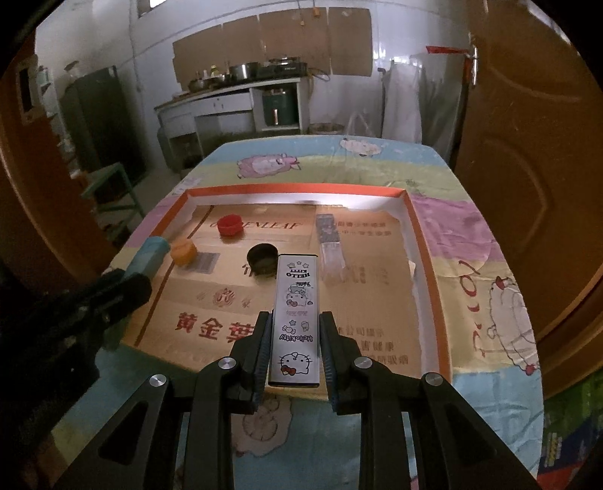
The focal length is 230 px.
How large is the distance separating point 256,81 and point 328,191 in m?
1.453

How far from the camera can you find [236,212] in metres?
0.294

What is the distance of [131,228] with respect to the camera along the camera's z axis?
4.554 ft

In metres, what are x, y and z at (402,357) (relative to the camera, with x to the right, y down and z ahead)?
(0.080, 0.076, 0.154)

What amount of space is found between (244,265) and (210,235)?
72 millimetres

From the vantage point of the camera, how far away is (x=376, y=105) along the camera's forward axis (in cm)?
151.1

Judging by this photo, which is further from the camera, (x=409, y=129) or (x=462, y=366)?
(x=409, y=129)

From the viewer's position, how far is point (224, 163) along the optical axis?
1.419 feet

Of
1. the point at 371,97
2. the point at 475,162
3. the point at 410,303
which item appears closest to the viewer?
the point at 410,303

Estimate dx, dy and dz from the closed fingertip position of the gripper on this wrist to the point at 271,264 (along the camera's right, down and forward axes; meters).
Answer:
(-0.025, -0.030, 0.083)

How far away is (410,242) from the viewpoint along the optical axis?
221 millimetres

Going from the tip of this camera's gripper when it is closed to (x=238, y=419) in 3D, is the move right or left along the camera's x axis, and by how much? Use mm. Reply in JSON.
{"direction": "left", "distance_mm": 43}

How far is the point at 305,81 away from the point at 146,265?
1.658 metres

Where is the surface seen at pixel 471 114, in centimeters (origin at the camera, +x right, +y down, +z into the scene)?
(69.8, -57.5, 59.8)

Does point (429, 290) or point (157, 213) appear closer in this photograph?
point (429, 290)

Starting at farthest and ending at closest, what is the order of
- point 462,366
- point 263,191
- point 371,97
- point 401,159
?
point 371,97
point 401,159
point 263,191
point 462,366

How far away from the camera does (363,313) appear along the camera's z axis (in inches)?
7.19

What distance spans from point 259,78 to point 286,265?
159.5 centimetres

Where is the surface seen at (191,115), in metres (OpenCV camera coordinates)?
(-0.807, -1.083, 1.390)

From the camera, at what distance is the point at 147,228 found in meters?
0.299

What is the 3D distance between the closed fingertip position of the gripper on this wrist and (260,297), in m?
0.079

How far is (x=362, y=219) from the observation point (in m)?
0.261

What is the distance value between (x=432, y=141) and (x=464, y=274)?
4.569 feet

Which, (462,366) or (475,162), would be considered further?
(475,162)

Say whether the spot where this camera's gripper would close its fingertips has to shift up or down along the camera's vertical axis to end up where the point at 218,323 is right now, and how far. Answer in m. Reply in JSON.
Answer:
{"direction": "down", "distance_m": 0.020}

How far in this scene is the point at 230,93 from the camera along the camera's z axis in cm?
126.8

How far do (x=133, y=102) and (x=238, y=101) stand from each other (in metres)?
1.596
